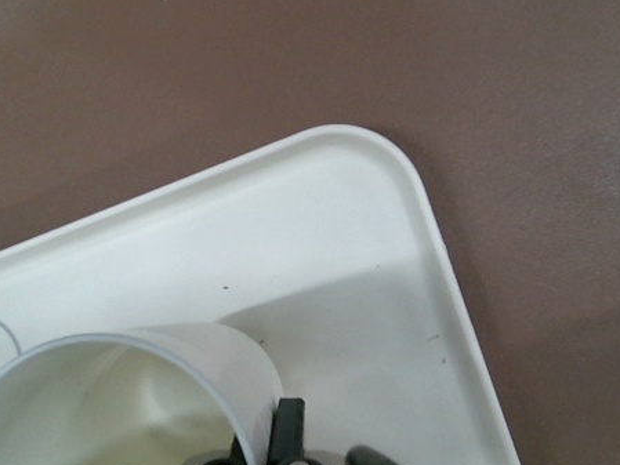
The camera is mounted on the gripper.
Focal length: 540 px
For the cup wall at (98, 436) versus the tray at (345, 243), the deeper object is the tray.
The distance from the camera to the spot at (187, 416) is 19.8 cm.
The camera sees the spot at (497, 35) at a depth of 19.5 cm.
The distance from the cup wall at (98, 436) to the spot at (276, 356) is 6.7 cm.
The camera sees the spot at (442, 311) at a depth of 19.2 cm.
